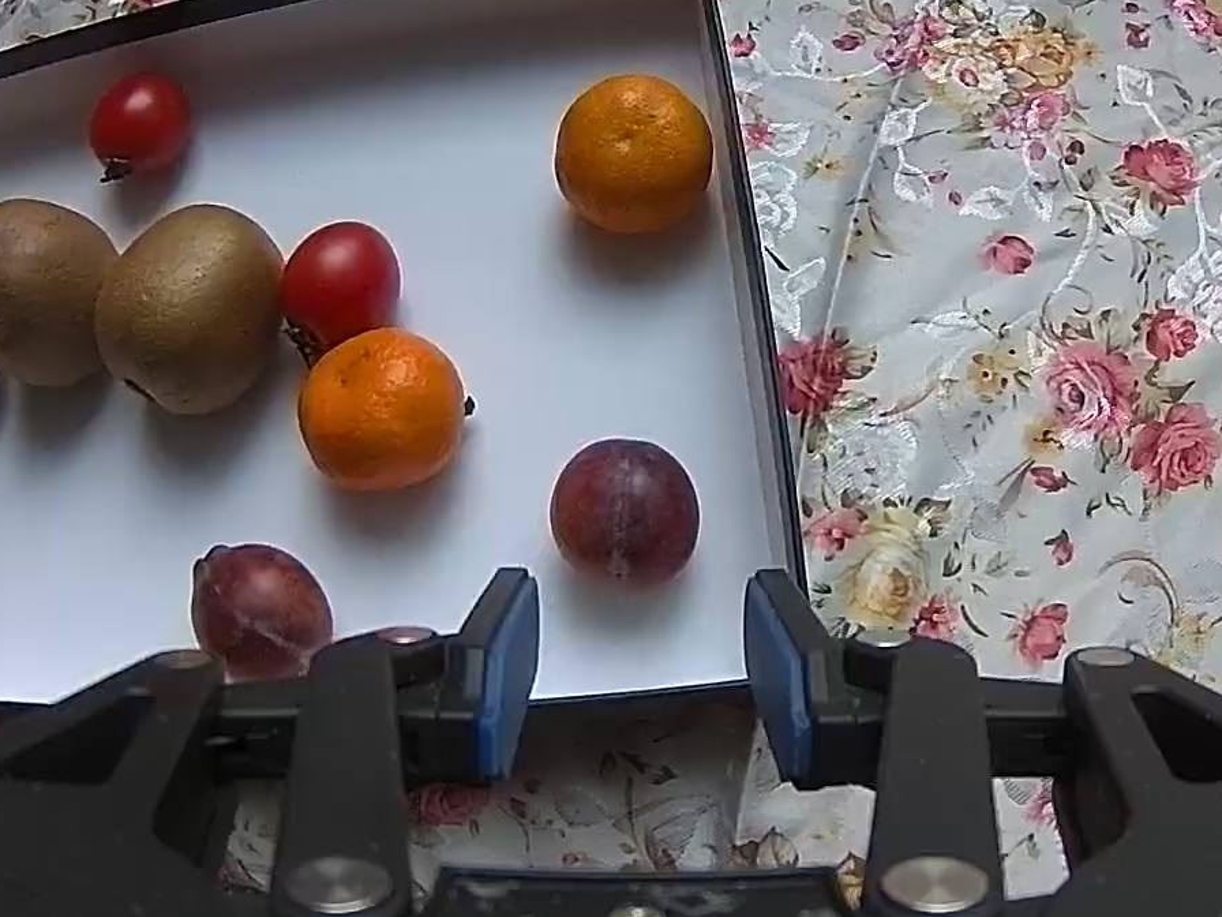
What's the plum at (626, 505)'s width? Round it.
Around 3 cm, I'd say.
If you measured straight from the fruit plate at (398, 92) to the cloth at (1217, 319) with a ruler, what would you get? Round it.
Straight line: 25 cm.
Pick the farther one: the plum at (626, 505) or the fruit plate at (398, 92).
It's the fruit plate.
